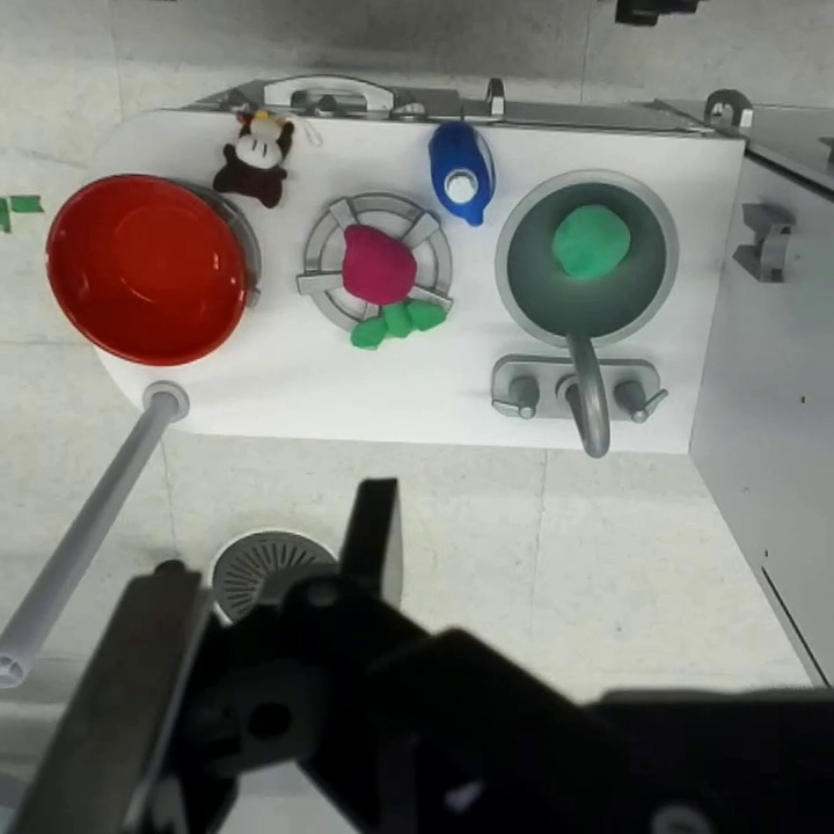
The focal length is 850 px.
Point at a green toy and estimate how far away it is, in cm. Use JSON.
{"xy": [593, 241], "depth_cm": 72.8}
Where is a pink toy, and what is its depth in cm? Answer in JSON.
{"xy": [377, 265], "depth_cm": 69.9}
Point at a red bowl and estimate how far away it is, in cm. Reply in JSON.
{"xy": [147, 269], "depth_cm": 74.1}
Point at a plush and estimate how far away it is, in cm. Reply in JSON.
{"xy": [253, 159], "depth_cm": 70.2}
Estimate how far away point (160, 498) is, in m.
1.34
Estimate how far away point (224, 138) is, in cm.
71.0
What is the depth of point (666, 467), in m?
1.27
